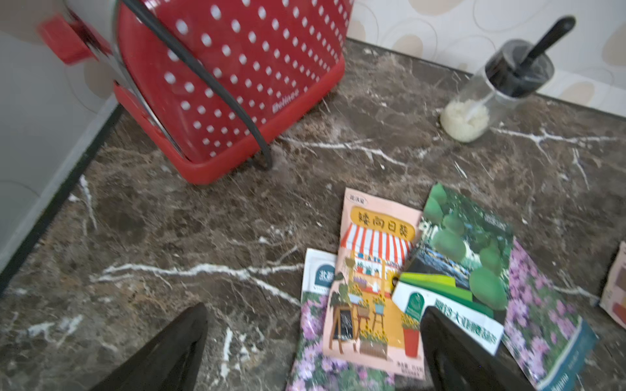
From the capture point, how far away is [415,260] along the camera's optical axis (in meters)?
0.257

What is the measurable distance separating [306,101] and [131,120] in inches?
9.24

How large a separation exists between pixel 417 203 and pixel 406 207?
0.019m

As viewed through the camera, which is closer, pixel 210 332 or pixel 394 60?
pixel 210 332

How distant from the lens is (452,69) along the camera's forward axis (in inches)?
15.65

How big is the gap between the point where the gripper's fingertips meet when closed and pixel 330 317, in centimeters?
14.2

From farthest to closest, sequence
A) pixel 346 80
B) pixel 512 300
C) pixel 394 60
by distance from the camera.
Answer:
pixel 394 60
pixel 346 80
pixel 512 300

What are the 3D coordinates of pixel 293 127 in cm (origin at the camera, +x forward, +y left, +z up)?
(31.5, 2.3, 9.2)

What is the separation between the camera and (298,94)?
27.7 cm

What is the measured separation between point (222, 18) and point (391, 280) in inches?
10.73

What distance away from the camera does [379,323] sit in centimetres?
23.0

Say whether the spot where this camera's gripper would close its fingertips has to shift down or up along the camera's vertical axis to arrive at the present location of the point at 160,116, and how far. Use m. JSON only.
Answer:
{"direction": "up", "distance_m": 0.110}

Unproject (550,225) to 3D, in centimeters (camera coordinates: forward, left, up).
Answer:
(30.5, -33.7, -4.0)

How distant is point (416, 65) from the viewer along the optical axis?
386 mm

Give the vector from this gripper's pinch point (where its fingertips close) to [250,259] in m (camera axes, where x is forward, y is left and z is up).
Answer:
(0.152, 0.067, -0.018)

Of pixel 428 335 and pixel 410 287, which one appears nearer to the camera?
pixel 428 335

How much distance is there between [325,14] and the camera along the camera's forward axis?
218 mm

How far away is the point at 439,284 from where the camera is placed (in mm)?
245

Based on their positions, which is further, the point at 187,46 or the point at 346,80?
the point at 346,80

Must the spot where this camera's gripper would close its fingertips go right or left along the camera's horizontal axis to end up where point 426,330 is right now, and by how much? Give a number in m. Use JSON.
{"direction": "right", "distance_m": 0.048}

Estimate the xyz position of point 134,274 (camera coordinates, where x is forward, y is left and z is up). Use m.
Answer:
(0.231, 0.186, -0.078)

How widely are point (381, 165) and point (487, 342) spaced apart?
0.704ft

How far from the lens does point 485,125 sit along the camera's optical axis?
30.5 centimetres

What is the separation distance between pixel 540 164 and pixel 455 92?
166mm

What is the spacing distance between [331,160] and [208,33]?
0.194 meters

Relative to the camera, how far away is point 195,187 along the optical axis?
0.270 metres

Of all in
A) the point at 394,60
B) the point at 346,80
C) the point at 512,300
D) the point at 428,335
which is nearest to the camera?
the point at 428,335
